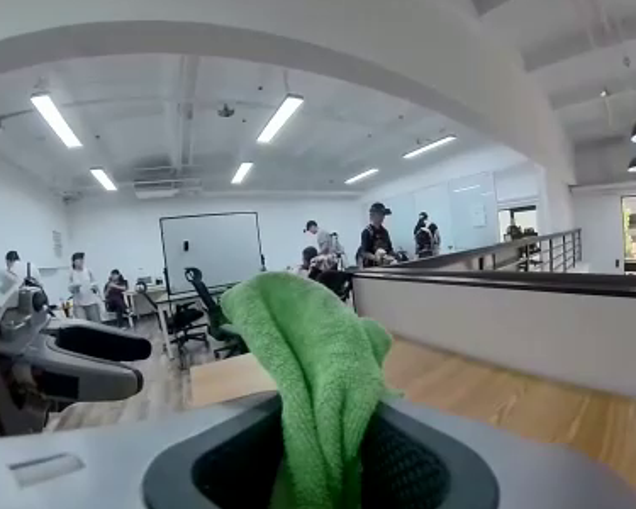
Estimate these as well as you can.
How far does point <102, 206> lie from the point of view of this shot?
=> 4461 millimeters
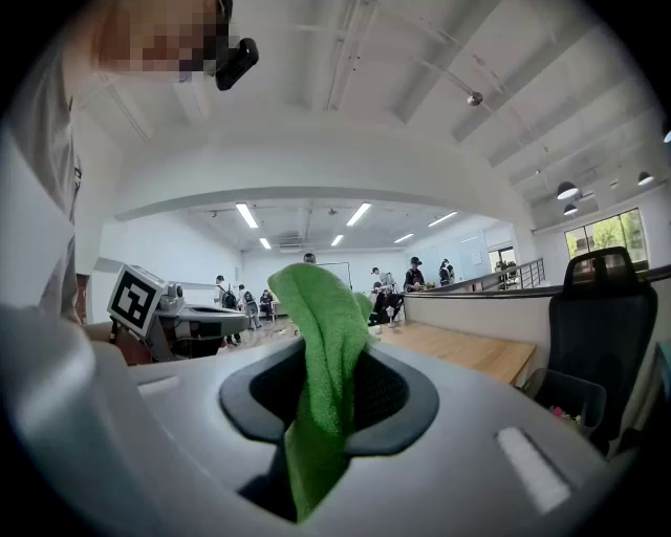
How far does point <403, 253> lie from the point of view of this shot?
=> 5845 millimeters
